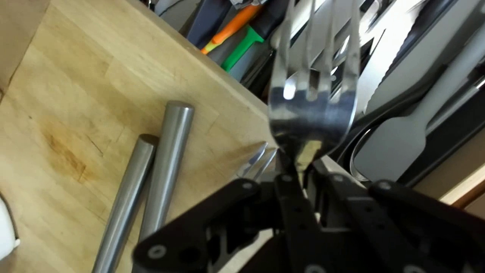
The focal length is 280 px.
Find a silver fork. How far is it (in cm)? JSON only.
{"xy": [310, 114], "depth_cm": 12.7}
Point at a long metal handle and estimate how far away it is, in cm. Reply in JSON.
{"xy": [122, 215], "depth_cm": 24.7}
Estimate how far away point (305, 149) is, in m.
0.134
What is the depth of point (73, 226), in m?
0.316
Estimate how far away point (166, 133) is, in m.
0.218
